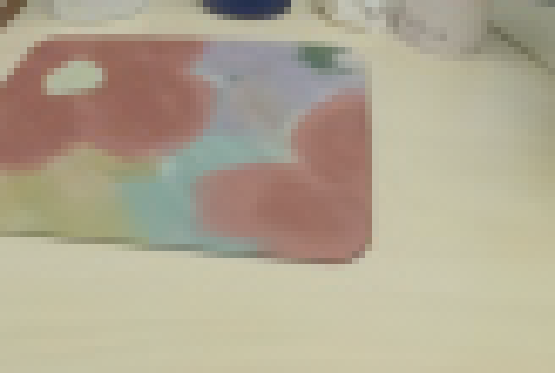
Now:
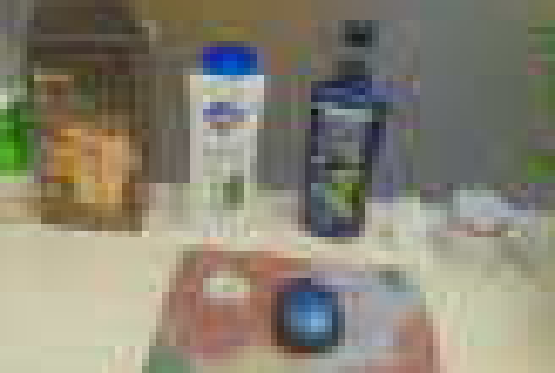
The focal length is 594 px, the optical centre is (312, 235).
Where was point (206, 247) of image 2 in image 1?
[67, 37]
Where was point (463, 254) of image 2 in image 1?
[430, 27]
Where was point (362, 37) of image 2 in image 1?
out of view
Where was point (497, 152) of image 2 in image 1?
out of view
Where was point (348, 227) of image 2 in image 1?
out of view
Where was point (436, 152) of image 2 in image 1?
out of view
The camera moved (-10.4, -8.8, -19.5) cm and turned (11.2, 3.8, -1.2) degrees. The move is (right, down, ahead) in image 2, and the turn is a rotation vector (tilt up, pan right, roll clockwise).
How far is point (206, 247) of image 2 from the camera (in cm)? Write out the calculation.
In image 1: (67, 37)
Lens distortion: too large to triangulate
Estimated depth ≈ 62.5 cm
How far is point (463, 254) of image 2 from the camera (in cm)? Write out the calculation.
In image 1: (430, 27)
Lens distortion: too large to triangulate
Estimated depth ≈ 63.4 cm
